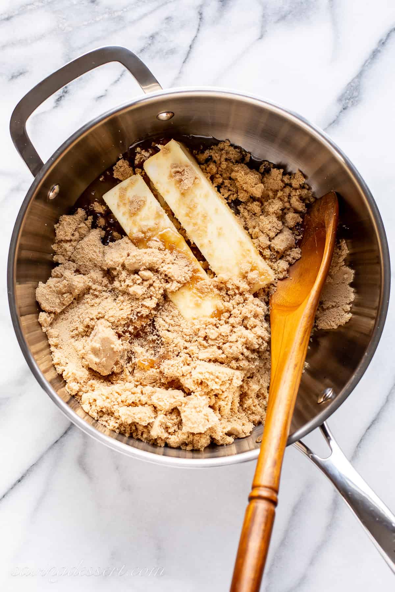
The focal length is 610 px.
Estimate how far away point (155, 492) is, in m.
0.41
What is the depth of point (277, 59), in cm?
43.3
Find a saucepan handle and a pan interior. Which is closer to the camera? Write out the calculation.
Saucepan handle: pixel (65, 80), depth ≈ 37.1 cm
Pan interior: pixel (263, 144), depth ≈ 41.1 cm
Depths: 37.1 < 41.1
Closer: saucepan handle
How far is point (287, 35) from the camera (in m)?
0.44
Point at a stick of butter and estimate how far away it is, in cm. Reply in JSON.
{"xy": [205, 214], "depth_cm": 39.8}
